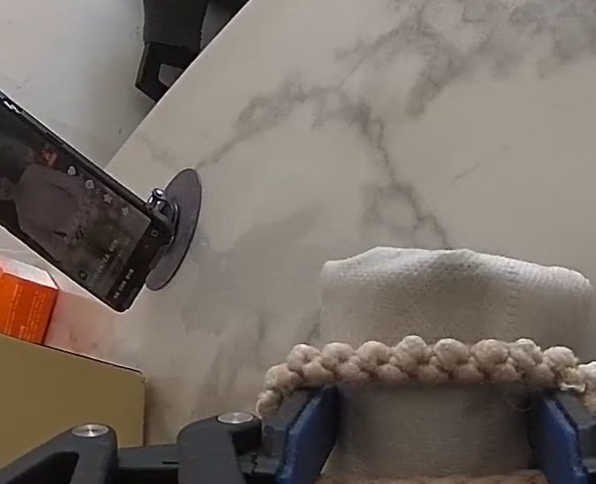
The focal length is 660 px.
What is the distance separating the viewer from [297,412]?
0.382 ft

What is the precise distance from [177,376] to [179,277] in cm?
6.9

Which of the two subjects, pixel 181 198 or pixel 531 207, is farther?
pixel 181 198

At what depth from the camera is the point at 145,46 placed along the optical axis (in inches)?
45.41

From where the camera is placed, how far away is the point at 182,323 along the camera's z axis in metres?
0.41

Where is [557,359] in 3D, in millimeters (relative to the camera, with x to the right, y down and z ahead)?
(50, 23, 120)

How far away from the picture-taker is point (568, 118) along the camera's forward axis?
0.681 ft

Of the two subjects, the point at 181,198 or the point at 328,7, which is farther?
the point at 181,198

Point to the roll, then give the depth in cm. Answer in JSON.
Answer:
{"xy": [443, 411], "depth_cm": 11.6}

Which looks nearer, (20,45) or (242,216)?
(242,216)

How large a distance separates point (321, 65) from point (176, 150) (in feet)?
0.62

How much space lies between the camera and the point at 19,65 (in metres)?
1.02

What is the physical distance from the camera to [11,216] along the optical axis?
0.41m

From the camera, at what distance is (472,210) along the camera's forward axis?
23.4 cm

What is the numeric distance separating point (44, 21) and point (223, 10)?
0.36m

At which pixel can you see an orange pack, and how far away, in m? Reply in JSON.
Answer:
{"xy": [22, 305], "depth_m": 0.669}

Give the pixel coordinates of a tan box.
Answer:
(44, 429)

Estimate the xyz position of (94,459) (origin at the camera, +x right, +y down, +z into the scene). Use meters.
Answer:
(-0.029, 0.030, 0.087)

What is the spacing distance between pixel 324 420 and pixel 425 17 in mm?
229

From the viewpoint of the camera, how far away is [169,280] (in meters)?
0.44

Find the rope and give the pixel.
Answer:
[435,363]
